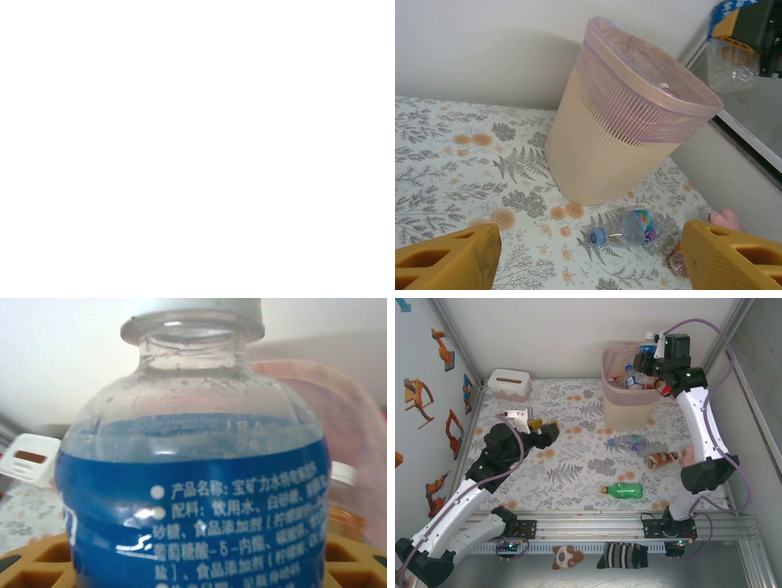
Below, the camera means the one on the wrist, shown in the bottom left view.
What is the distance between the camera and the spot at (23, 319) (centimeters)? 43.2
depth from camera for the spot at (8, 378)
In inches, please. 23.3
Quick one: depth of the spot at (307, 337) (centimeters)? 37.5
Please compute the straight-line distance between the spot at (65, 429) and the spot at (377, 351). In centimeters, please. 83.1
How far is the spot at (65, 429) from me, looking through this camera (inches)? 30.8
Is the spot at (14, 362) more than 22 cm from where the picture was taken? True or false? True.
